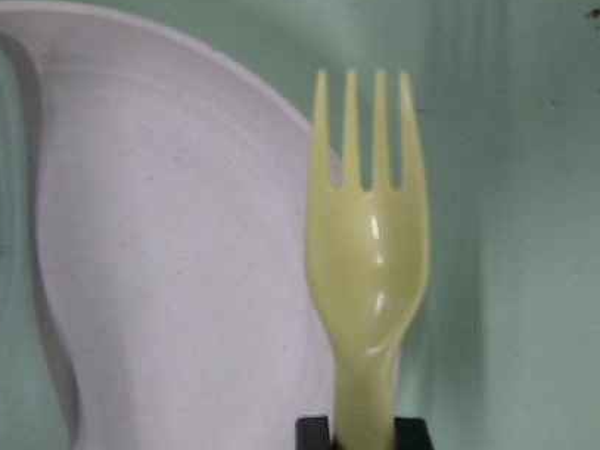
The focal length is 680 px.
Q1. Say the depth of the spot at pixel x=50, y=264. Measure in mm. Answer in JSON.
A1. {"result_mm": 223}

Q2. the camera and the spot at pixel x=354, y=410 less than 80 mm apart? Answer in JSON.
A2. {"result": false}

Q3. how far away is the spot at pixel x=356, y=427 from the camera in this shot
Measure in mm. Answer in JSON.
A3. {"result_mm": 150}

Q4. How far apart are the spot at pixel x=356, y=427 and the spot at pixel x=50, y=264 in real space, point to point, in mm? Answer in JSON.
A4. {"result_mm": 122}

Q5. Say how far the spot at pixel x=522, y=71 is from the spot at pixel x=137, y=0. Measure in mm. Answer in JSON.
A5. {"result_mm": 121}

